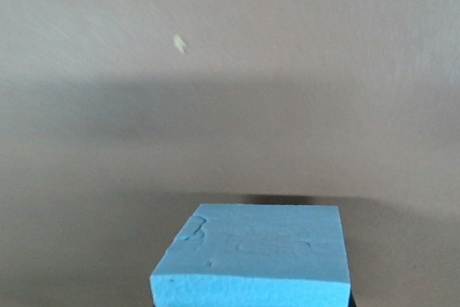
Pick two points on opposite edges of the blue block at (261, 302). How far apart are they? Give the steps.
Real size ≈ 5.9 cm
Edge pixels: (154, 302), (348, 302)
Size in the image = 348 - 154 = 194 px
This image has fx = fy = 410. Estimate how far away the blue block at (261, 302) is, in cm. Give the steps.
Depth = focal length · real size / size in the image = 410 · 5.9 / 194 = 12.5 cm
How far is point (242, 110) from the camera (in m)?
0.195
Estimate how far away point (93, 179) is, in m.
0.210
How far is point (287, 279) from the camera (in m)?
0.122
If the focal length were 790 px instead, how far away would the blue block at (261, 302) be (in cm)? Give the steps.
Depth = focal length · real size / size in the image = 790 · 5.9 / 194 = 24.0 cm
